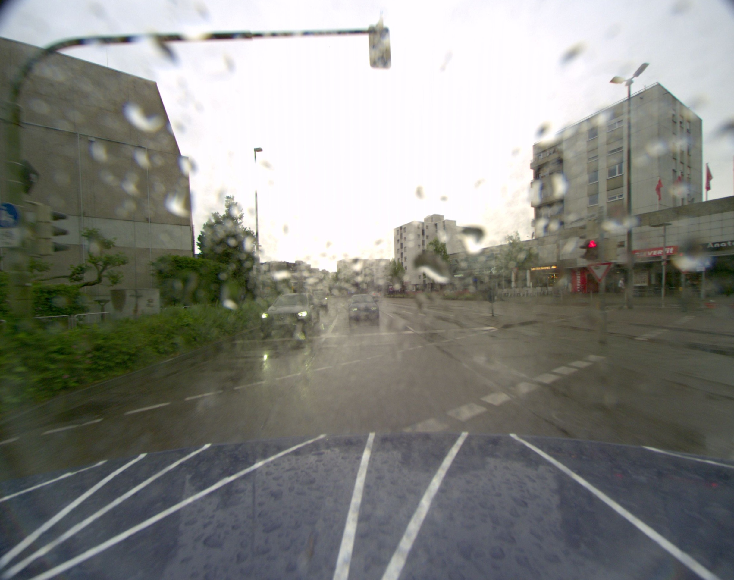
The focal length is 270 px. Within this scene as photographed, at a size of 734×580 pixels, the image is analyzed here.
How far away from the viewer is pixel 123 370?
18.4 feet

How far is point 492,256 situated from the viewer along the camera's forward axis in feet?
147

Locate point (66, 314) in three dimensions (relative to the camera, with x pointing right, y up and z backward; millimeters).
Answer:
(-10100, -825, -9485)

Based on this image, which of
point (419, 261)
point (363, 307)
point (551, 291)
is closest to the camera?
point (363, 307)

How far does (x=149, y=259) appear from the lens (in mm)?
17866

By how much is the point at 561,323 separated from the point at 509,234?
1171 inches

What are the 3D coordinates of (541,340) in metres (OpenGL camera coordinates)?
(5.30, -1.55, -8.12)

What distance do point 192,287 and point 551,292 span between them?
36986 millimetres

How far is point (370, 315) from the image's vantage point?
16.0 m

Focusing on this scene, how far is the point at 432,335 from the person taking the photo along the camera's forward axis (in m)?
10.0

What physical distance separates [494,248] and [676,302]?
1067 inches

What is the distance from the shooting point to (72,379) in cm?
447

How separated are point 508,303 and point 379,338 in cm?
1843

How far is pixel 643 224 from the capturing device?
84.4ft

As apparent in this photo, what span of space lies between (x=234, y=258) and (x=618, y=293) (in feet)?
130

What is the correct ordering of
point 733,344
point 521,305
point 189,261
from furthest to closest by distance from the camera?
1. point 521,305
2. point 189,261
3. point 733,344

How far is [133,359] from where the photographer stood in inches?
231

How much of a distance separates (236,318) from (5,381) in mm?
7286

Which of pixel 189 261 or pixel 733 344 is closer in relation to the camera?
pixel 733 344

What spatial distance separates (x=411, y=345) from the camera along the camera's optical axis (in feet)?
27.3

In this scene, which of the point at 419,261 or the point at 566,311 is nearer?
the point at 566,311

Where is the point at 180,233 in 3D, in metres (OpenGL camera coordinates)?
(-12.44, 3.72, -18.75)

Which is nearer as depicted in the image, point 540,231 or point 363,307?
point 363,307
